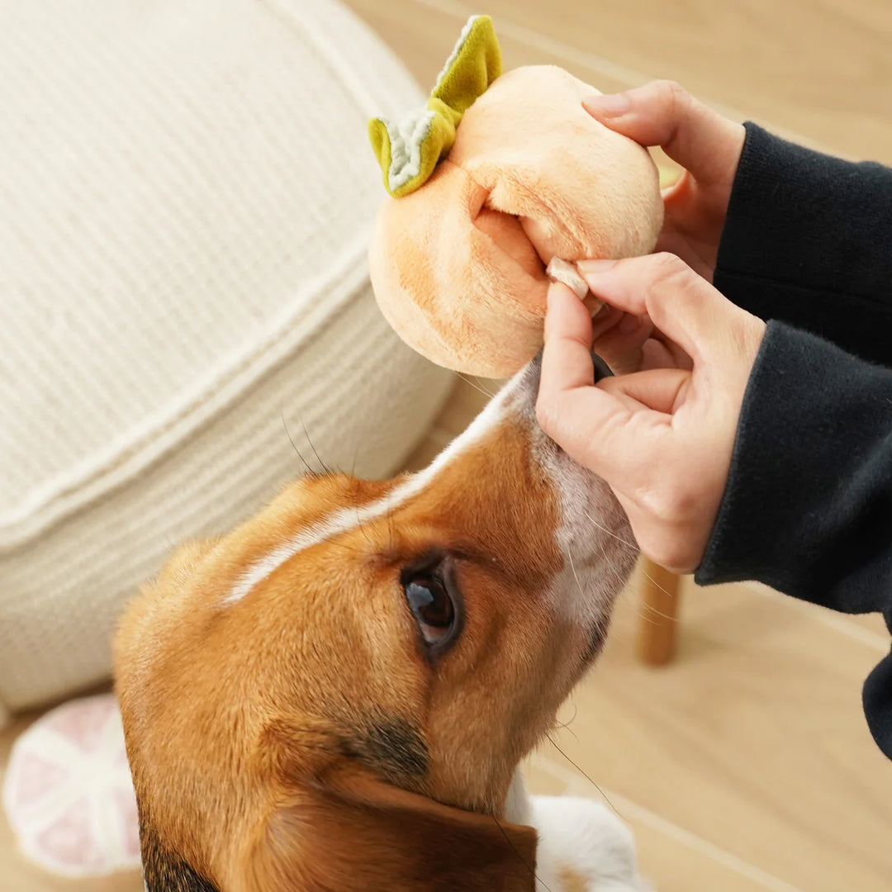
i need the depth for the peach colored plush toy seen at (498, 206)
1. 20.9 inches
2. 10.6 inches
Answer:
1.
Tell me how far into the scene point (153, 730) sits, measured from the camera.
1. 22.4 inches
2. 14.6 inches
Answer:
1.
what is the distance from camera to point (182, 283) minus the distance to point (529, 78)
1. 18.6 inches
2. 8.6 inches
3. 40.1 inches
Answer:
2.
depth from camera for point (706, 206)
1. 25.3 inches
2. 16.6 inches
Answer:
1.
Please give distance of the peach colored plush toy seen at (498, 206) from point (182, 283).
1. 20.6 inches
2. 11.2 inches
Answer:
2.
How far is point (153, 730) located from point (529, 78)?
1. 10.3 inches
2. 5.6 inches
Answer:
1.
